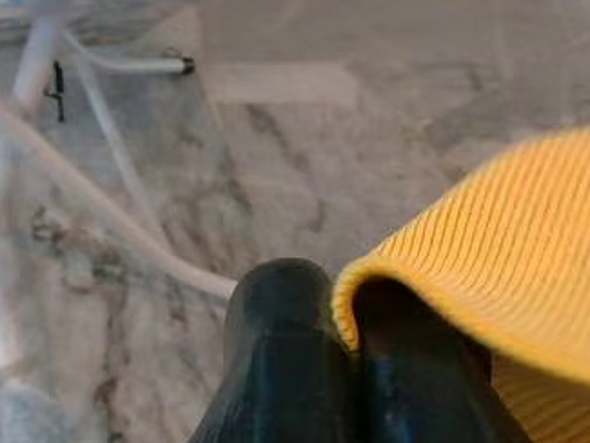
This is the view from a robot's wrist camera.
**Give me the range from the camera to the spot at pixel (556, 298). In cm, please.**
8.5 cm, roughly.

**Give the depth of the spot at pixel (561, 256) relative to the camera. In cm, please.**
That's 9.1 cm.

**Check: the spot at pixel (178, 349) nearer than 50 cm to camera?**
no

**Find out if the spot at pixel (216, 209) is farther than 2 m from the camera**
no

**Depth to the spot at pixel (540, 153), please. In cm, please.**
10.3 cm or so.

